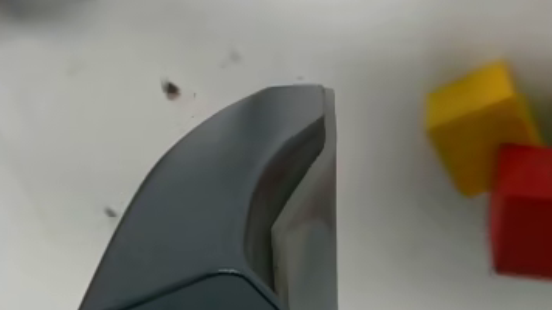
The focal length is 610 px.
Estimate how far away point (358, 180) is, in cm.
31.9
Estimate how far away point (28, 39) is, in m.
0.31
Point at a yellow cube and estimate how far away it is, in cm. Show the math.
Pixel: (478, 113)
Edges: (439, 152), (527, 106)
Apparent size = √((527 − 439)² + (152 − 106)²) = 99 px
Actual size ≈ 4.2 cm
Distance = focal length × actual size ÷ apparent size = 610 × 4.2 ÷ 99 = 25.9 cm
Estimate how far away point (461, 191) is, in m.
0.28
